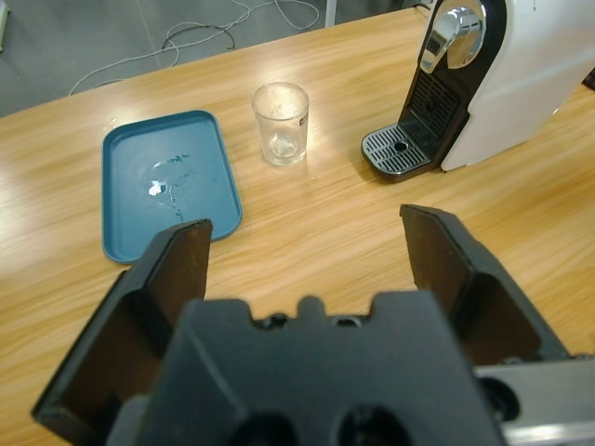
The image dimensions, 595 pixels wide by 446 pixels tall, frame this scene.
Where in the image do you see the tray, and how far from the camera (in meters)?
(167, 182), 0.389 meters

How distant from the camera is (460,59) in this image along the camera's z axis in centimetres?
26.8

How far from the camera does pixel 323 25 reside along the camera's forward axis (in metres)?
1.908

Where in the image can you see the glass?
(280,123)

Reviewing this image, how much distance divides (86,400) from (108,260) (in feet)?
1.118

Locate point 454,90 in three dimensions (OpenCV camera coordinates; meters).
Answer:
(0.164, -0.164, 0.300)

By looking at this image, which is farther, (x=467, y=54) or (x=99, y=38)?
(x=99, y=38)

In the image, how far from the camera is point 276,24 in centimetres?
191.5

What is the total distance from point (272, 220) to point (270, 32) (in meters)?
2.066

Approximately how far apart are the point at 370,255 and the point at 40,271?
0.404 m

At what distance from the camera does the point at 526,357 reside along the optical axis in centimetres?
6.3

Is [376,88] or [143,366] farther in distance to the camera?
[376,88]

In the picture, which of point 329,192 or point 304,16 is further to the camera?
point 304,16

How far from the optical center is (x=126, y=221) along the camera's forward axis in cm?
36.1

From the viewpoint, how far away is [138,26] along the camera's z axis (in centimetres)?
192.2

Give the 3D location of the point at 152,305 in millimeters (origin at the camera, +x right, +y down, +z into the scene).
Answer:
(-43, 18, 79)

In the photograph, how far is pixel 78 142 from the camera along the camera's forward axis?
1.380ft

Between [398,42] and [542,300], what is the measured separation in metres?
0.526

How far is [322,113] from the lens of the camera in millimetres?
454
